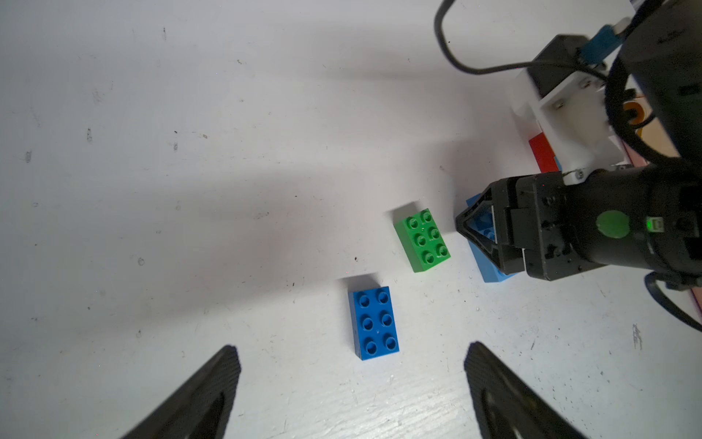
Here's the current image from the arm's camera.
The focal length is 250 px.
[INFO] Euclidean the dark blue lego brick near [374, 323]–the green brick near [422, 240] (meters): 0.08
[INFO] camera range to the surface at [283, 51] (meters): 0.27
[INFO] the green brick near [422, 240] camera distance (meters): 0.23
